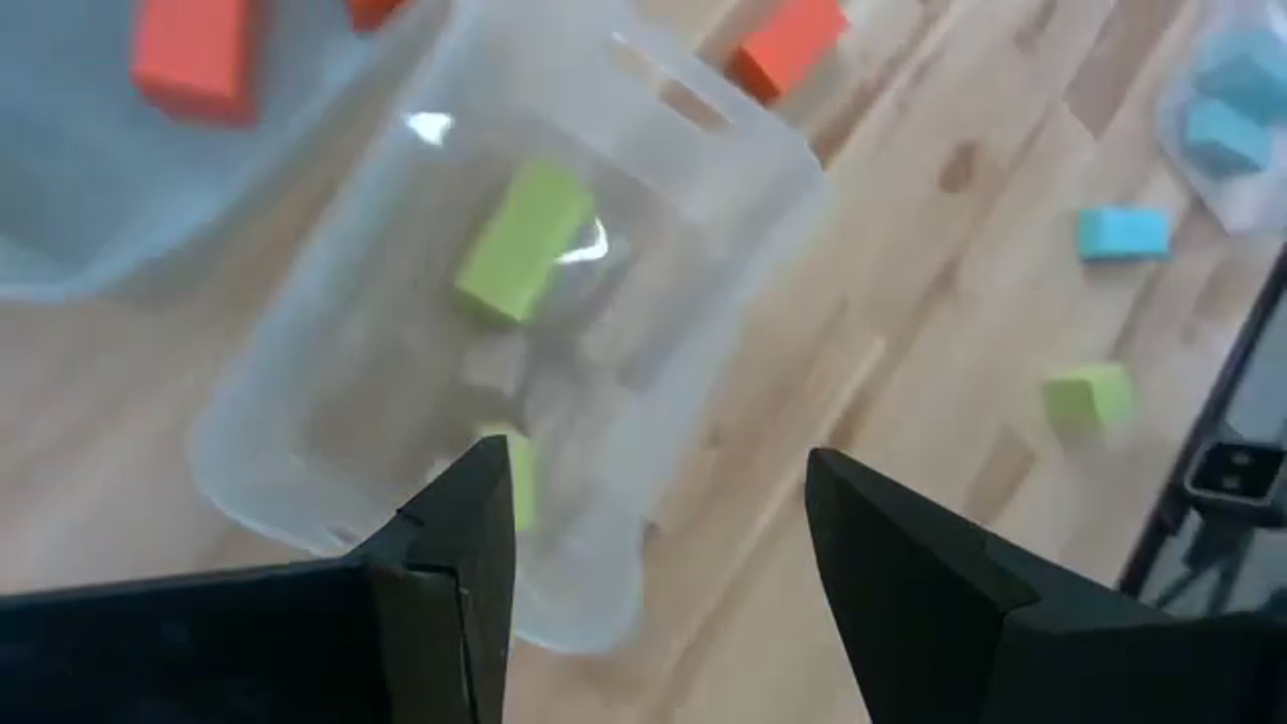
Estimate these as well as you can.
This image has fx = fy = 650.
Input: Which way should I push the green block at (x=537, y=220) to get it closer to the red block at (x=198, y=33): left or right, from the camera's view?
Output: left
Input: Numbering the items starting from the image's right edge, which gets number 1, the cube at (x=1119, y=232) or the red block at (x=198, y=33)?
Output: the cube
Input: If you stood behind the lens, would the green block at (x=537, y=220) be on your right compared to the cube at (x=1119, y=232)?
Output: no
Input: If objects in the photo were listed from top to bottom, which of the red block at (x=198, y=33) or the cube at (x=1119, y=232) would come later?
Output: the cube
